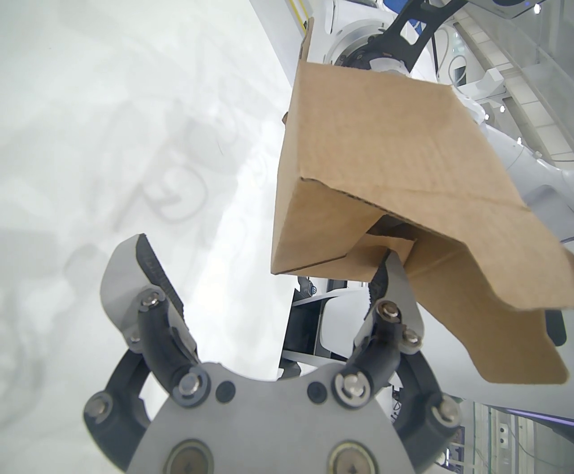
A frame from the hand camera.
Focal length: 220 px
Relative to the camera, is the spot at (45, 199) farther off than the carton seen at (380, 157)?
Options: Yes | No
Yes
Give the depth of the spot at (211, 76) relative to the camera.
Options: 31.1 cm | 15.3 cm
31.1 cm
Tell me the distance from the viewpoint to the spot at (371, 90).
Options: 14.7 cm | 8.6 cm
8.6 cm
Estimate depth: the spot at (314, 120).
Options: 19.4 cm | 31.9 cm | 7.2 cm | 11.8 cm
7.2 cm
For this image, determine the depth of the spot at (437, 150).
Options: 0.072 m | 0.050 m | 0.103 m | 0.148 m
0.072 m
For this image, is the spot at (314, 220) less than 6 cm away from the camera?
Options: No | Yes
No
